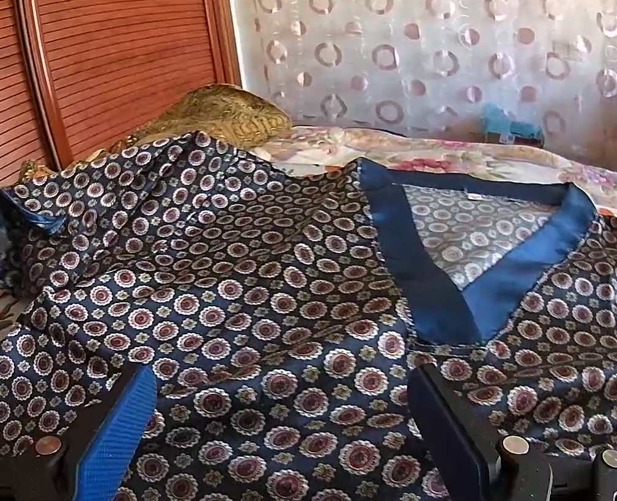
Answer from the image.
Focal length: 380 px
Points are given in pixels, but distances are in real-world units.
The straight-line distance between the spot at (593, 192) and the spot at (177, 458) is 124.6 centimeters.
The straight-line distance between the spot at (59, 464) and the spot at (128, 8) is 114.3 centimeters.
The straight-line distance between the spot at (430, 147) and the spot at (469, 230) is 105.0 centimeters.
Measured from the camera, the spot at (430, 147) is 124.1 centimeters away.
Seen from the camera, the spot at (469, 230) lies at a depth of 29.3 centimeters.
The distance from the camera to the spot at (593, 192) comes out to 91.4 centimeters.
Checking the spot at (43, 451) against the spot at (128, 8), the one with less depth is the spot at (43, 451).
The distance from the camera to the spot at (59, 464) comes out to 5.8 centimeters.
